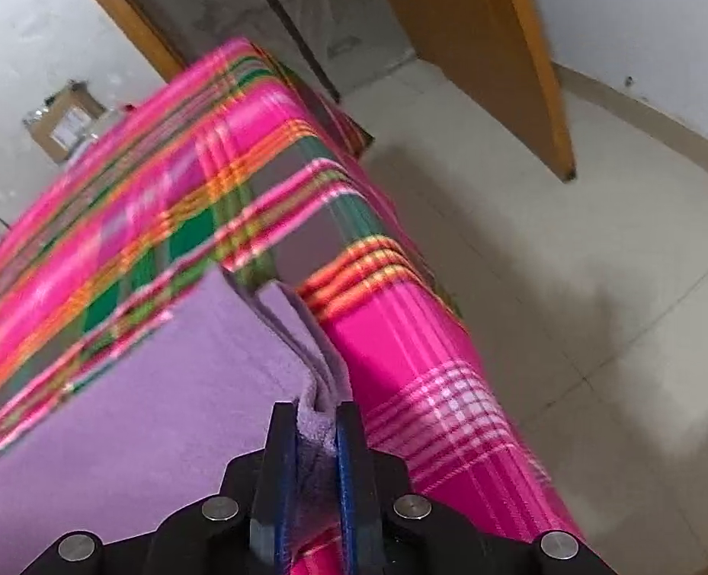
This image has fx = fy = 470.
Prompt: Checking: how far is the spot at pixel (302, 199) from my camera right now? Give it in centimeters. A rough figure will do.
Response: About 24 centimeters

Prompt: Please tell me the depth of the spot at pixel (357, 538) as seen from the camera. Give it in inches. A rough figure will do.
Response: About 3 inches

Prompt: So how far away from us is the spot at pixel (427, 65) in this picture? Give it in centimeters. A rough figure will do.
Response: About 176 centimeters

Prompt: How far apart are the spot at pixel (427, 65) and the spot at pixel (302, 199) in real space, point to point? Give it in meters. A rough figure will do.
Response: About 1.78 meters

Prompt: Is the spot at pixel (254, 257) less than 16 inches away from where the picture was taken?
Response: Yes

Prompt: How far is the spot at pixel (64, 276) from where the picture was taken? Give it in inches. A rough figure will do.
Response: About 14 inches

